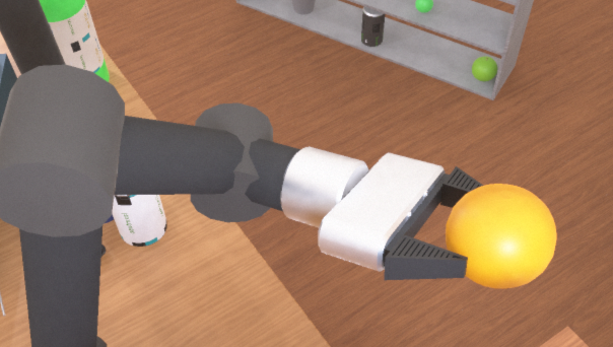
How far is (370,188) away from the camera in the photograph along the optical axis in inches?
23.59

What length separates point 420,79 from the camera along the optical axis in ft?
7.010

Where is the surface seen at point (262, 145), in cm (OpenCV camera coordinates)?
(-3.9, -2.5, 64.0)

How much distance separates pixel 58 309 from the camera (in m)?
0.566

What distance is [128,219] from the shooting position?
934 millimetres

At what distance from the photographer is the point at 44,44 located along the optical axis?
878 millimetres

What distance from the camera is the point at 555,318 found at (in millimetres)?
1640

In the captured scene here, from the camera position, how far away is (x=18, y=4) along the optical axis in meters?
0.824

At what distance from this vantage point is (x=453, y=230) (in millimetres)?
547

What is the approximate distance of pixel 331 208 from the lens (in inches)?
23.31
